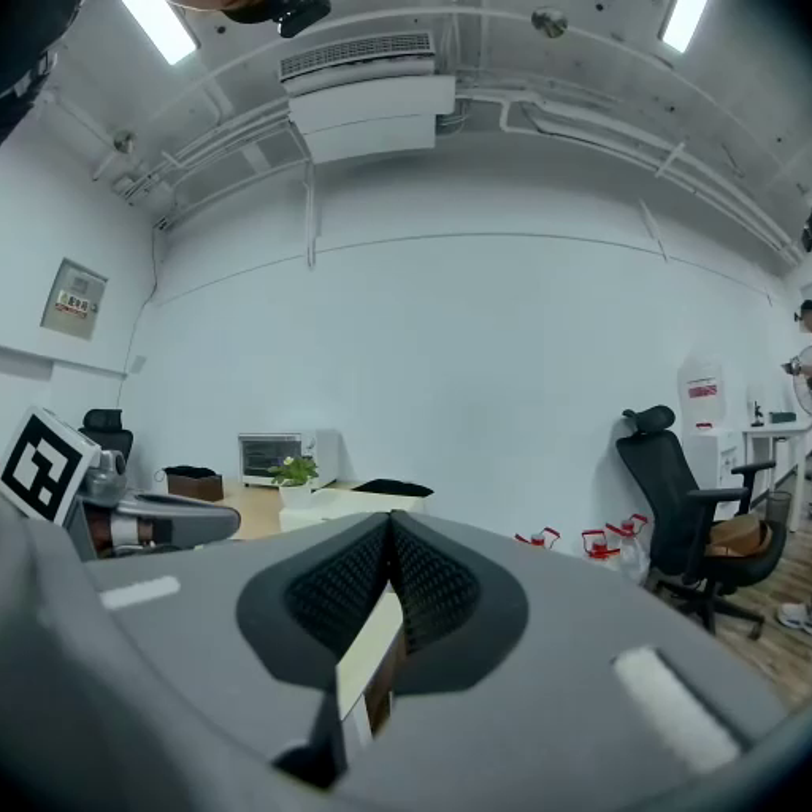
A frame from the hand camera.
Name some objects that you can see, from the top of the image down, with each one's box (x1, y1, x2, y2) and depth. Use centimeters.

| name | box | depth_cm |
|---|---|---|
| white toaster oven | [238, 430, 339, 488] | 97.5 |
| potted green plant | [268, 457, 317, 509] | 57.0 |
| brown box | [167, 474, 224, 503] | 71.9 |
| black office chair | [354, 479, 435, 498] | 86.2 |
| white table | [279, 488, 425, 533] | 59.3 |

